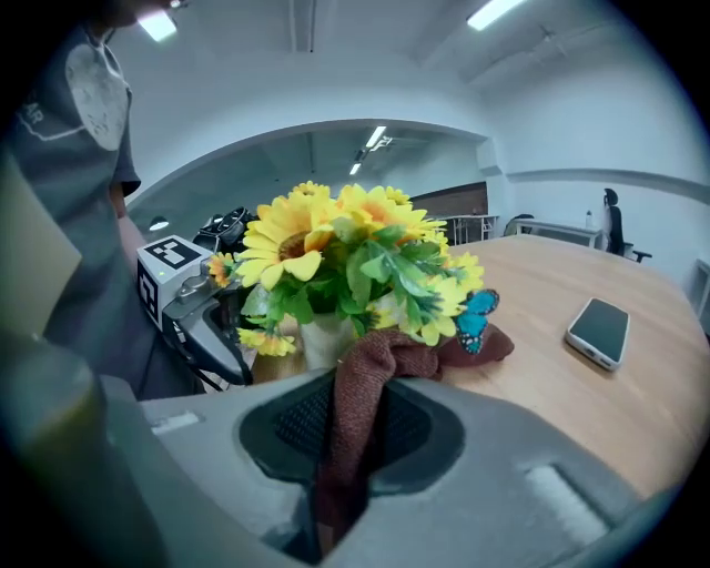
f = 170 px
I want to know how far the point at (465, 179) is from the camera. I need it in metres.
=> 2.834 m.
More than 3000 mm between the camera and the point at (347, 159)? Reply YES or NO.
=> YES.
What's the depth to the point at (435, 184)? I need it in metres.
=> 3.709 m.
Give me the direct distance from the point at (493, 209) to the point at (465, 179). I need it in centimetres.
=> 96.3 cm.
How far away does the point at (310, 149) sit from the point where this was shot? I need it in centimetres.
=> 385.4 cm.
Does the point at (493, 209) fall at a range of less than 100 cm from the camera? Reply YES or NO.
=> NO.
